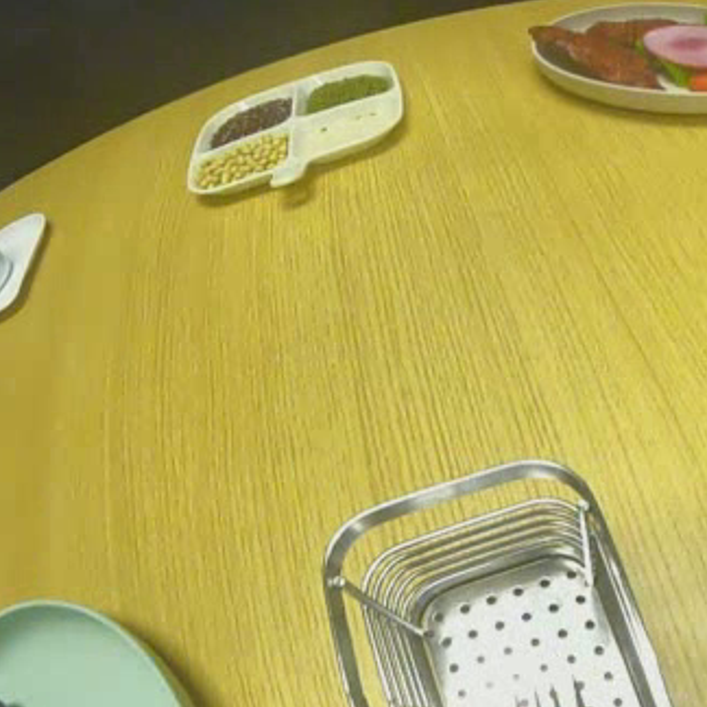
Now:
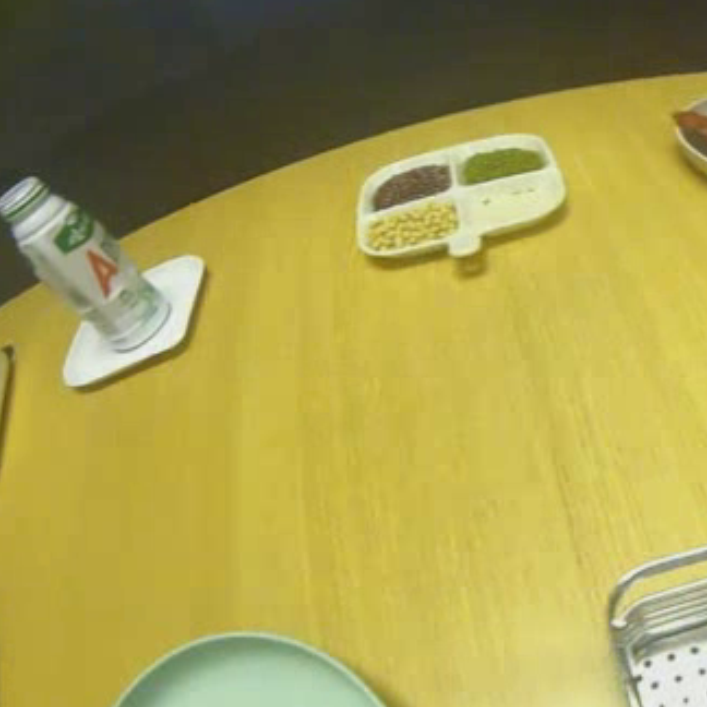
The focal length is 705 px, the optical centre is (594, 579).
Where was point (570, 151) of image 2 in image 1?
[418, 73]
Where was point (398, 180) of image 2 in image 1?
[240, 117]
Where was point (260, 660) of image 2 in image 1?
[57, 628]
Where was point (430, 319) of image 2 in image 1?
[251, 254]
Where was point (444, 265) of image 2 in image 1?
[270, 197]
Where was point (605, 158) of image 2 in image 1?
[454, 76]
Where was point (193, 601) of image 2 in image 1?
[12, 569]
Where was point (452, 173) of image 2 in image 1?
[294, 105]
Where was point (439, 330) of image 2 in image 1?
[258, 265]
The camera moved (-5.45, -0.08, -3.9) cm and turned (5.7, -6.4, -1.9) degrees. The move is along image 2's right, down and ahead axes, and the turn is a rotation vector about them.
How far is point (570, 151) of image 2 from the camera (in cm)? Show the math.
In image 1: (418, 73)
Lens distortion: too large to triangulate
Depth: about 50.2 cm
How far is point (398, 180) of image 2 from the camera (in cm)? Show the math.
In image 1: (240, 117)
Lens distortion: too large to triangulate
Depth: about 50.0 cm
